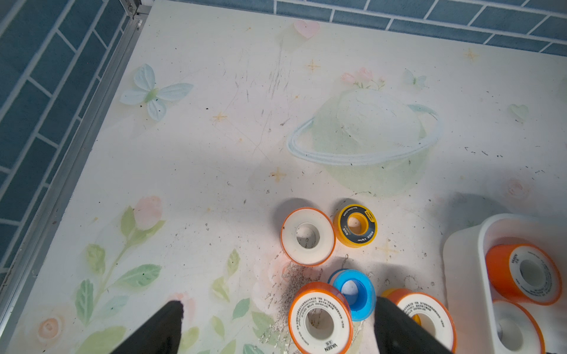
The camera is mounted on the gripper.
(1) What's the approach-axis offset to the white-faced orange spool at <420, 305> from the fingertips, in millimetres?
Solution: 82 mm
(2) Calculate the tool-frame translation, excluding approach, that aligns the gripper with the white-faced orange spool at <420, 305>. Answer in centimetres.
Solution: Right 16.2 cm, down 12.2 cm
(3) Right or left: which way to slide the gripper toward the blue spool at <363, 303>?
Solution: Right
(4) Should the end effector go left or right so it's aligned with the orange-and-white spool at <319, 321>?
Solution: Right
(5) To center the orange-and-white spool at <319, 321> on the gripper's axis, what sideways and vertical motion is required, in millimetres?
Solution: Right 54 mm, down 165 mm
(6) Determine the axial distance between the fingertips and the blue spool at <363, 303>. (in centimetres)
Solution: 9.8 cm
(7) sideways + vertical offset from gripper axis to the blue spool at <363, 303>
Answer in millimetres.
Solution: Right 107 mm, down 141 mm
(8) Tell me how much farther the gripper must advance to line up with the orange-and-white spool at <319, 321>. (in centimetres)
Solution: 9.2 cm
